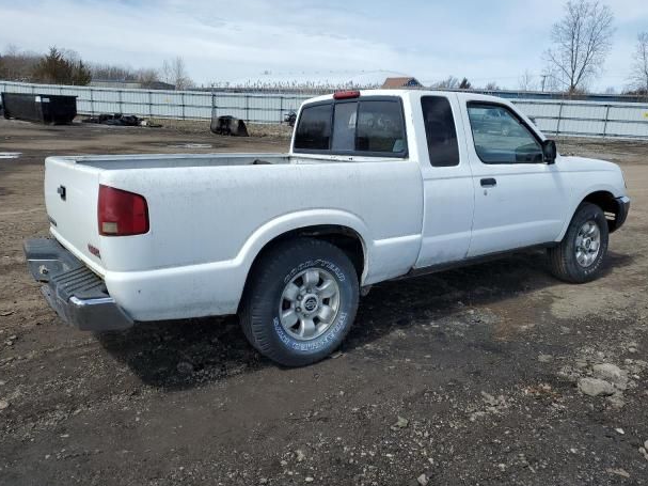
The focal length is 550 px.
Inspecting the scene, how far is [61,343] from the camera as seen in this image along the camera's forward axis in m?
4.02

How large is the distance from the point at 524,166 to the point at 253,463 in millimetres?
3517

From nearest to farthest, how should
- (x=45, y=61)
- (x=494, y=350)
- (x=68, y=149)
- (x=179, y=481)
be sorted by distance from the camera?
(x=179, y=481)
(x=494, y=350)
(x=68, y=149)
(x=45, y=61)

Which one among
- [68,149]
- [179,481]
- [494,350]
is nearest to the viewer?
[179,481]

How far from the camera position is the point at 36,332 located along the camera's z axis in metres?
4.17

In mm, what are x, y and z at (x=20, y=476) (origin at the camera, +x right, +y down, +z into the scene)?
(-1427, 1100, 2630)

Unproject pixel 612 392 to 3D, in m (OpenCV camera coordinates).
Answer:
(1.82, 0.95, 3.49)

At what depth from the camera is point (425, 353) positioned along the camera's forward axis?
13.2ft

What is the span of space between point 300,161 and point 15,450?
336 cm

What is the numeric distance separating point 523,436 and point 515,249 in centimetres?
231

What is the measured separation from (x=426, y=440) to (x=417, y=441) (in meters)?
0.05

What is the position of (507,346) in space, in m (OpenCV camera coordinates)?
(1.38, 0.78, 4.17)

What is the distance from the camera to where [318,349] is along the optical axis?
3.81 metres

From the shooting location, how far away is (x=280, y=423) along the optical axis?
123 inches

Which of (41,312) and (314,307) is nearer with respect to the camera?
(314,307)

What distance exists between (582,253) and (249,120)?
35957 mm

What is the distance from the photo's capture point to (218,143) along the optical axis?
24.3 metres

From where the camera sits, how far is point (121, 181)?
115 inches

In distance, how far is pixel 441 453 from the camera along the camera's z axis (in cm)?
286

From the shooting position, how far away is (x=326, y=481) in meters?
2.64

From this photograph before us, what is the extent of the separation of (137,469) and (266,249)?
4.74 feet
